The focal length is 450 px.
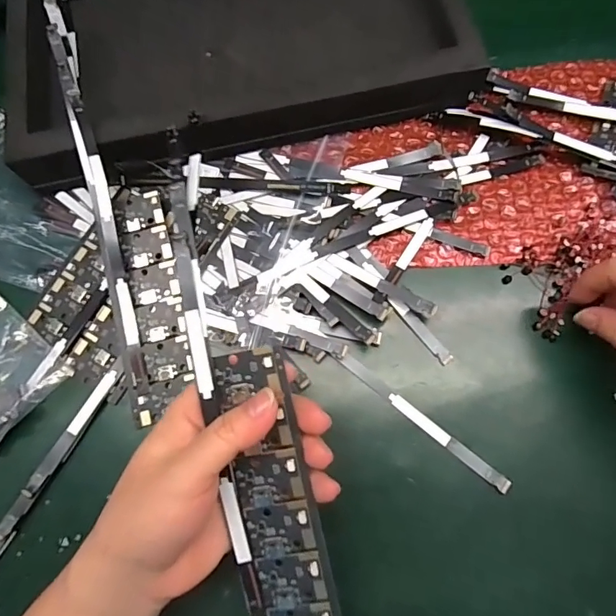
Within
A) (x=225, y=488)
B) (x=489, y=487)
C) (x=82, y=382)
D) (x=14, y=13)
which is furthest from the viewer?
(x=14, y=13)

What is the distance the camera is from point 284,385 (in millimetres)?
195

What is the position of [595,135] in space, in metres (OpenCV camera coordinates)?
(0.184, -0.111, 0.280)

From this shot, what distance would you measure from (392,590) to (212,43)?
0.349 meters

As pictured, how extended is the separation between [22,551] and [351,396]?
0.190 metres

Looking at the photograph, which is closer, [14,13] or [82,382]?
[82,382]

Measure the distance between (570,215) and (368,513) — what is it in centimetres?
21.0

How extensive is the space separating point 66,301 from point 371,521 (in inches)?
8.40

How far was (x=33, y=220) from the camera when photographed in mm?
289

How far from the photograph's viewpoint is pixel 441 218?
27.2 centimetres

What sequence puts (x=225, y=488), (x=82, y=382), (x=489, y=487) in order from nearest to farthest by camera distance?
(x=225, y=488) → (x=489, y=487) → (x=82, y=382)

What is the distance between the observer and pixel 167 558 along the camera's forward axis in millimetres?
183

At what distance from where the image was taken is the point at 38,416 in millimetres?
268

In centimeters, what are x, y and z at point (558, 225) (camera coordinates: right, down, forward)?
(15.2, -5.1, 26.9)

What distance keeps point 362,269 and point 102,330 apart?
0.512 feet

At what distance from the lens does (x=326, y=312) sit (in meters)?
0.254

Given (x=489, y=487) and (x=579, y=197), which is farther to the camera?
(x=579, y=197)

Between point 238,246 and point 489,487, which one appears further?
point 238,246

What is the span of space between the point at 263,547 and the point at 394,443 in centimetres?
8.5

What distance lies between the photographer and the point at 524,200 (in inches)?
10.82

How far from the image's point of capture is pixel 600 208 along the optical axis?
0.885ft

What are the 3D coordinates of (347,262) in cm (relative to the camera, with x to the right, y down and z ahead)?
(2.3, -2.7, 26.5)

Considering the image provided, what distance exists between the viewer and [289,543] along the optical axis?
0.202 meters
